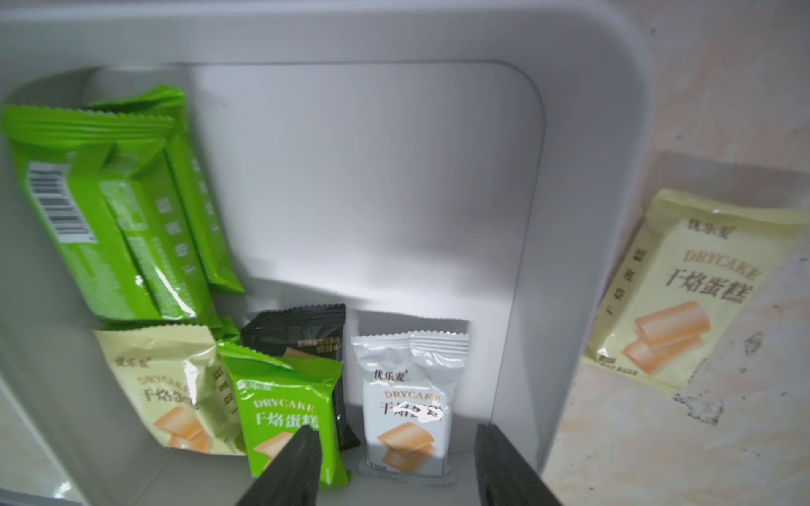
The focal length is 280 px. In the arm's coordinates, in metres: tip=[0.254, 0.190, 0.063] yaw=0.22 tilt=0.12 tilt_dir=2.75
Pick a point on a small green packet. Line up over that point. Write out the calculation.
Small green packet: pixel (284, 395)
Spot straight below the gripper: (410, 344)
Error right in the image: about -0.050 m
Error up in the image: about -0.009 m
Image right, in the arm's axes = (cos(yaw), sin(yaw)) = (cos(0.22), sin(0.22)) = (0.976, 0.218)
Image up, in the arm's axes = (-sin(yaw), cos(yaw)) = (-0.218, 0.976)
Move = error right * image right + error up * image up = -0.050 * (0.976, 0.218) + (-0.009) * (-0.218, 0.976) = (-0.047, -0.020) m
Goal = tip + move = (0.254, 0.190) + (-0.047, -0.020) = (0.207, 0.170) m
Length of the move = sqrt((-0.047)^2 + (-0.020)^2) = 0.051 m
Lined up before moving (within 0.02 m)? 0.051 >= 0.02, so no
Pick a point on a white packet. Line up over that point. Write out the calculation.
White packet: pixel (407, 395)
Spot straight below the gripper: (410, 344)
Error right in the image: about 0.000 m
Error up in the image: about -0.024 m
Image right, in the arm's axes = (cos(yaw), sin(yaw)) = (cos(0.22), sin(0.22)) = (0.976, 0.218)
Image up, in the arm's axes = (-sin(yaw), cos(yaw)) = (-0.218, 0.976)
Move = error right * image right + error up * image up = 0.000 * (0.976, 0.218) + (-0.024) * (-0.218, 0.976) = (0.005, -0.023) m
Goal = tip + move = (0.254, 0.190) + (0.005, -0.023) = (0.259, 0.167) m
Length of the move = sqrt(0.005^2 + (-0.023)^2) = 0.024 m
Lined up before moving (within 0.02 m)? 0.024 >= 0.02, so no
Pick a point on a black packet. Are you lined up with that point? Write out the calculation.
Black packet: pixel (297, 328)
Spot straight below the gripper: (410, 344)
Error right in the image: about -0.053 m
Error up in the image: about 0.006 m
Image right, in the arm's axes = (cos(yaw), sin(yaw)) = (cos(0.22), sin(0.22)) = (0.976, 0.218)
Image up, in the arm's axes = (-sin(yaw), cos(yaw)) = (-0.218, 0.976)
Move = error right * image right + error up * image up = -0.053 * (0.976, 0.218) + 0.006 * (-0.218, 0.976) = (-0.053, -0.006) m
Goal = tip + move = (0.254, 0.190) + (-0.053, -0.006) = (0.201, 0.184) m
Length of the move = sqrt((-0.053)^2 + (-0.006)^2) = 0.053 m
Lined up (within 0.02 m)? 0.053 >= 0.02, so no
